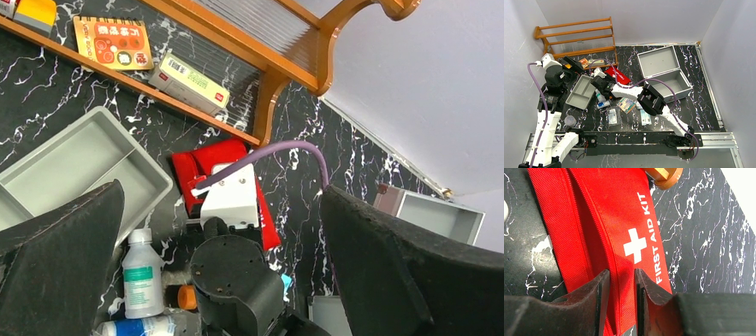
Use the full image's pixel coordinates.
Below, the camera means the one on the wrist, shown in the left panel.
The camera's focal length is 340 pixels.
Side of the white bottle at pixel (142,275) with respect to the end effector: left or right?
left
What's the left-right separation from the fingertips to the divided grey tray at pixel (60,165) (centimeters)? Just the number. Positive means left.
+20.1
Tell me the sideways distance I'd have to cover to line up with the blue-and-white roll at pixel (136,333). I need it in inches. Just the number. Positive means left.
+3.8
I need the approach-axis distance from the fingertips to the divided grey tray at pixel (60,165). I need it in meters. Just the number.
0.167
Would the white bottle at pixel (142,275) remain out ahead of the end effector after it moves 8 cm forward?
No.
